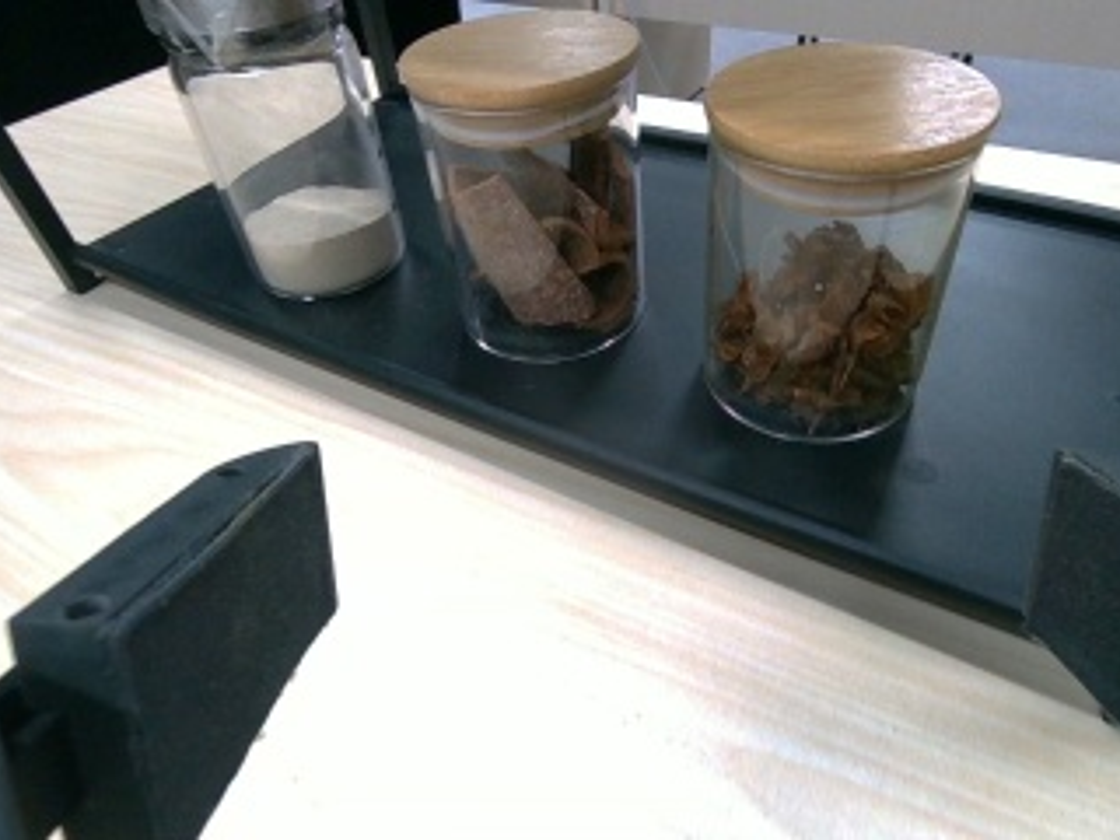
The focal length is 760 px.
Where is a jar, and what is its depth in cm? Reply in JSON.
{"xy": [848, 124], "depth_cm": 16.7}
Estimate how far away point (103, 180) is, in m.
0.394
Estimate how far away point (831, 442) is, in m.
0.215
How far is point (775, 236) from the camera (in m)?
0.179
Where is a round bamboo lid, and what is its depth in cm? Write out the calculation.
Pixel: (530, 61)
Edge pixels: (400, 73), (637, 49)
Size in pixels = sqrt((637 - 400)**2 + (73 - 49)**2) = 238 px
Real size ~ 6.4 cm
Depth = focal length * real size / size in pixels = 760 * 6.4 / 238 = 20.4 cm
